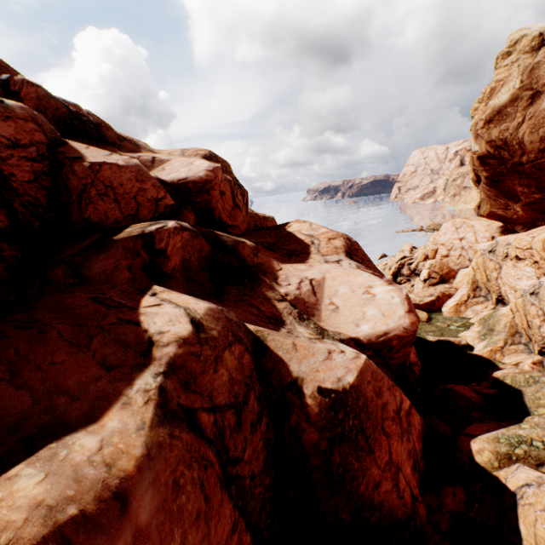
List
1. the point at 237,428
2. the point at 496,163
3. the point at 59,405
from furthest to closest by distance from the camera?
the point at 496,163 → the point at 237,428 → the point at 59,405

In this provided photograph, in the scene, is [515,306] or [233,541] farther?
[515,306]

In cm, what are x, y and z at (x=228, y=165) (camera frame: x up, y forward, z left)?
(1075, 2741, 441)

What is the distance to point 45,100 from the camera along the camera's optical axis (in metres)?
18.1

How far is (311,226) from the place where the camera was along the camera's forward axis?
23.1 m

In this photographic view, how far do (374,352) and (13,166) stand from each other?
18.9 metres

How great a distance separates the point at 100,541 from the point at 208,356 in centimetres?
472

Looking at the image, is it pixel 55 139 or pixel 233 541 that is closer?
pixel 233 541

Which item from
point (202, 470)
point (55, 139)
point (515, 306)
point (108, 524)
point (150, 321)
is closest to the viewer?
point (108, 524)

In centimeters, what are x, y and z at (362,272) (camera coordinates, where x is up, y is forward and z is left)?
(3, 1681, -554)

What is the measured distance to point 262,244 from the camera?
1905 centimetres

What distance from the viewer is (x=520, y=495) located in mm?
9633

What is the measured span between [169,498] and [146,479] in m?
0.66

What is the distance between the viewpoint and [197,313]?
897cm

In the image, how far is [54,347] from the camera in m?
6.73

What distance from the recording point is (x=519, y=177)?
985 inches

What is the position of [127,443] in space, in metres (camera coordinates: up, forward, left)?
(-3.06, 4.88, 2.60)

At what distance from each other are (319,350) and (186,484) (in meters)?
6.23

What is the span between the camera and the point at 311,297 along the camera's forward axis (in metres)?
15.1

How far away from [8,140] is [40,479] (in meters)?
15.6

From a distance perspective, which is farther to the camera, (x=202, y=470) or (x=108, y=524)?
(x=202, y=470)

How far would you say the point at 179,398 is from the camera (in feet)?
21.4

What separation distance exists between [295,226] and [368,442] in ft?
58.9
